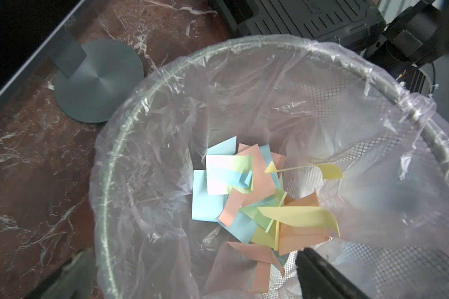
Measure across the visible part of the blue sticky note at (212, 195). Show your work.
True size ≈ 4.9 cm
Edge pixels: (192, 195), (227, 196)
Size in the image = √((227 − 192)² + (196 − 195)²) = 35 px
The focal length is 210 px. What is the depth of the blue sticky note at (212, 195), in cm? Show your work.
Depth = focal length × true size ÷ size in the image = 210 × 4.9 ÷ 35 = 29.4 cm
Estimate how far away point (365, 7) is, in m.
0.418
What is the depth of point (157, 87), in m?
0.157
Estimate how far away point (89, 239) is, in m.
0.379
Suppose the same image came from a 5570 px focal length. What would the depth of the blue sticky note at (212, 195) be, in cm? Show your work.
Depth = focal length × true size ÷ size in the image = 5570 × 4.9 ÷ 35 = 779.8 cm
